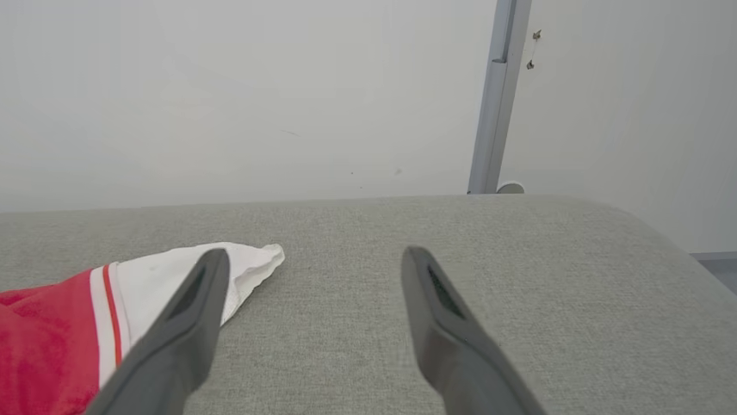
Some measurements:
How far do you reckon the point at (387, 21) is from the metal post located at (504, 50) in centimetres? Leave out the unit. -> 19.5
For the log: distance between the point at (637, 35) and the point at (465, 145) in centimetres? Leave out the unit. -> 28.7
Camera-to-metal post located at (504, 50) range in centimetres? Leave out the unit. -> 61.1
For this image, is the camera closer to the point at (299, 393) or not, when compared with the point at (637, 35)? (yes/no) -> yes
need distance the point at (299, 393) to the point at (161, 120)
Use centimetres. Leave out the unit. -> 42.1
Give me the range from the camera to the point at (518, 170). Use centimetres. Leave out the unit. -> 72.2
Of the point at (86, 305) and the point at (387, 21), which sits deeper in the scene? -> point at (387, 21)
